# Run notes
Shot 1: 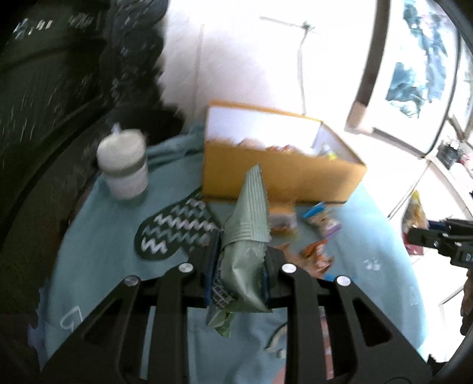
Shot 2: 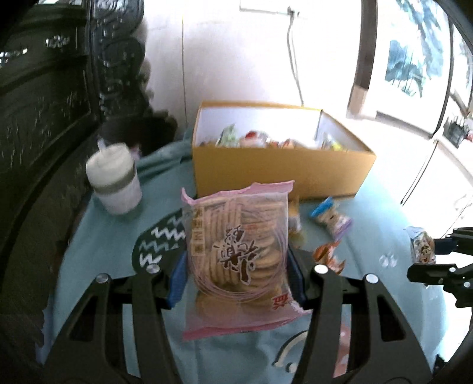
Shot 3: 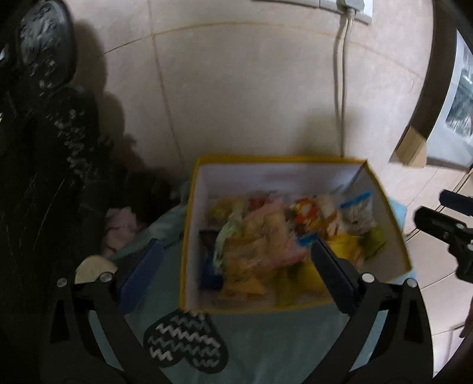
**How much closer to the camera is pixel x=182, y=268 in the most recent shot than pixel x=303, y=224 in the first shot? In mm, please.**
136

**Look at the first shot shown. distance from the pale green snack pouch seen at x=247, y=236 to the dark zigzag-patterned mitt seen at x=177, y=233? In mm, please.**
210

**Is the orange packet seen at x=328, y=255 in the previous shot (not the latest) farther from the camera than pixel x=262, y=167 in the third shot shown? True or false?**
False

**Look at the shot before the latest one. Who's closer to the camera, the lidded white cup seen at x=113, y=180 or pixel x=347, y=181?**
lidded white cup seen at x=113, y=180

